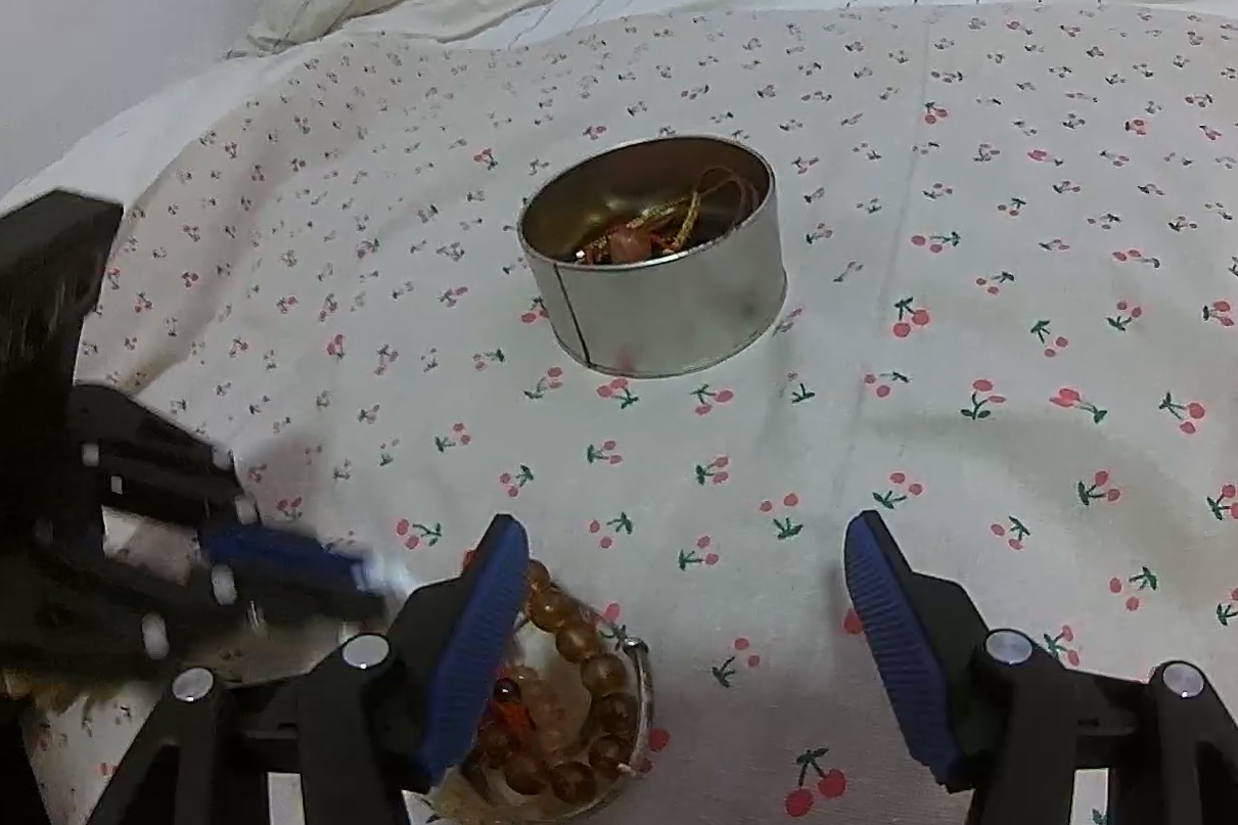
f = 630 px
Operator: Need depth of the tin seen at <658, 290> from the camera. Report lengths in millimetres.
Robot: 200 millimetres
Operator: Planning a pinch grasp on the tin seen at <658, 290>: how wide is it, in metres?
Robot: 0.087 metres
